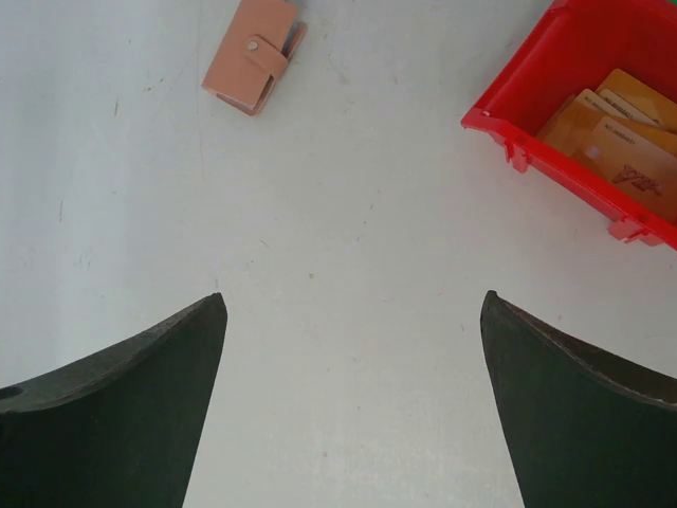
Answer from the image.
**Question:** Which one is farther, camera-wise: the red bin seen at (529,74) or the point at (294,21)?
**Answer:** The point at (294,21) is the more distant one.

**Question:** Depth to the tan cards seen at (644,169), please. Give it in mm.
**Answer:** Close to 326 millimeters.

**Question:** Tell me if the point at (112,261) is farther away than the point at (407,234).
**Answer:** yes

**Question:** please estimate depth for the point at (292,465)
Give it in mm.
**Answer:** Estimated at 422 millimeters.

